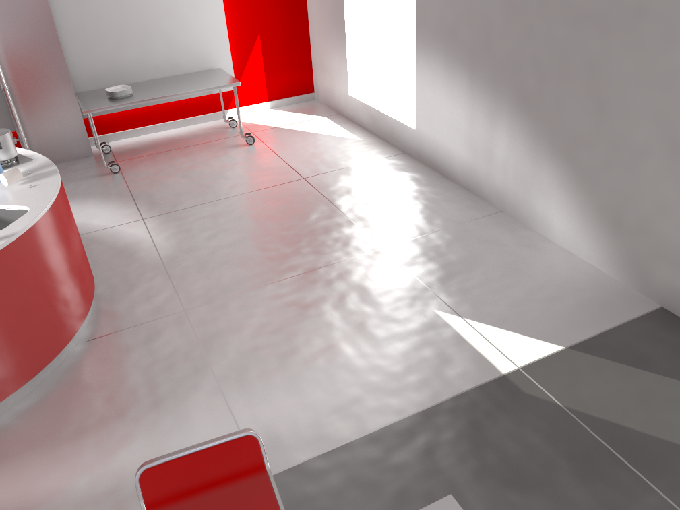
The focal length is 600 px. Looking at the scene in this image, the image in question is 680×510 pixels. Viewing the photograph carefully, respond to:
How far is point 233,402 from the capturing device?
10.5 ft

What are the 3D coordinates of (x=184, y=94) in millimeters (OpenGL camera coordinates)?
(-1535, 1589, -5913)

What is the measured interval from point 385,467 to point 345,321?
1132 mm

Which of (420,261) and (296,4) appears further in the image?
(296,4)

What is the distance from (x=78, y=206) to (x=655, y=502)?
490 centimetres

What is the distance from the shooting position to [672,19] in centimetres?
309

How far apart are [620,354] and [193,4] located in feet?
17.5

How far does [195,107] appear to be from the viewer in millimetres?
7085

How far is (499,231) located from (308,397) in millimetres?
2163

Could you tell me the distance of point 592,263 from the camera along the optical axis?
4.10 metres

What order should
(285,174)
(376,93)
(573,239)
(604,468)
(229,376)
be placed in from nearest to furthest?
1. (604,468)
2. (229,376)
3. (573,239)
4. (285,174)
5. (376,93)

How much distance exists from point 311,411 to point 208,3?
493 cm

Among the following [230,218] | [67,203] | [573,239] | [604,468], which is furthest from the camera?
[230,218]

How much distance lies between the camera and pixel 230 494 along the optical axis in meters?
1.83

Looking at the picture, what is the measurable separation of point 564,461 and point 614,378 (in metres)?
0.67

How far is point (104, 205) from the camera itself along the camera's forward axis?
539 cm

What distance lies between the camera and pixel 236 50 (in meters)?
7.00

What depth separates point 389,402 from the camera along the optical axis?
312cm

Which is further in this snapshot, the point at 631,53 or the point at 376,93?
the point at 376,93

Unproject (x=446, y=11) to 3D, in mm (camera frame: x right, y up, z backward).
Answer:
(849, 1940, -4766)

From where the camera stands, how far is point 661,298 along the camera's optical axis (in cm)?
365

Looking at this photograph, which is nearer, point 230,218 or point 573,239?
point 573,239

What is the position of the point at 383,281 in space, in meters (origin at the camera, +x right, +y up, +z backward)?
(0.29, -0.18, -4.08)
